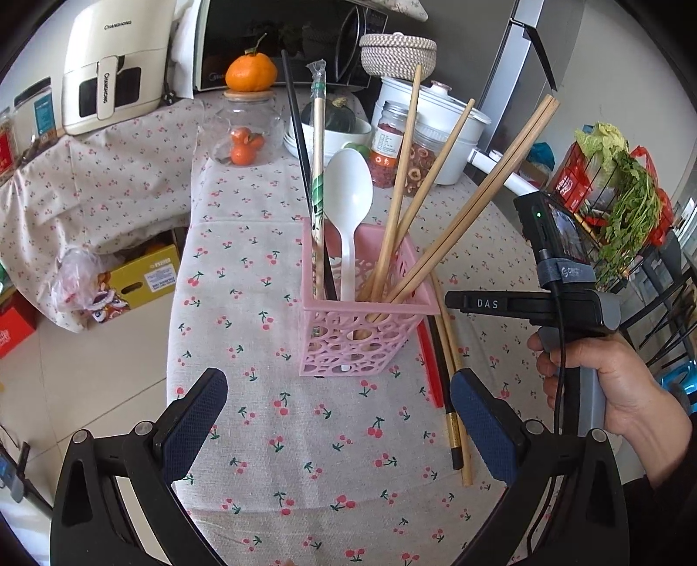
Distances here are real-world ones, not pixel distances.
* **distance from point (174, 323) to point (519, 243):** 577 millimetres
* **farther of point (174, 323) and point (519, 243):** Point (519, 243)
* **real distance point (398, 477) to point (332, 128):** 480 millimetres
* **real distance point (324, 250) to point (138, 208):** 497 millimetres
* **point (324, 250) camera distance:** 176 millimetres
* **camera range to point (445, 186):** 511 millimetres
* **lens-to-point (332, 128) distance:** 390 millimetres
